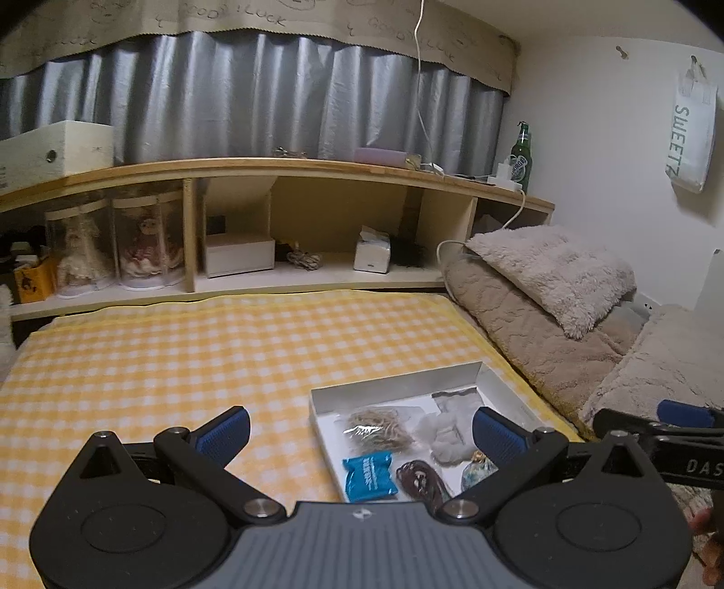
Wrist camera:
Checking: how far is the brown blanket at (520, 332) from my camera right now, in millimeters?
Answer: About 654 millimetres
In this picture, how far from the camera is the wooden headboard shelf at (281, 271), in millimeters?
Answer: About 821 millimetres
Could you estimate how far the shallow white box at (398, 384) is from the camera, in millimeters?
Answer: About 521 millimetres
Tell me the distance from the viewpoint to the yellow checked bedspread at (180, 354). Report lengths in millimeters.
Answer: About 532 millimetres
Which is closer to where the photo was taken from, the green bottle at (521, 156) or the white fluffy wad at (446, 437)?
Answer: The white fluffy wad
Is the blue packet at (369, 471) farther from the camera than the tissue box at (371, 253)? Yes or no?
Answer: No
What's the distance from my viewpoint to the spot at pixel (560, 372), in millimeters?
Answer: About 558 millimetres
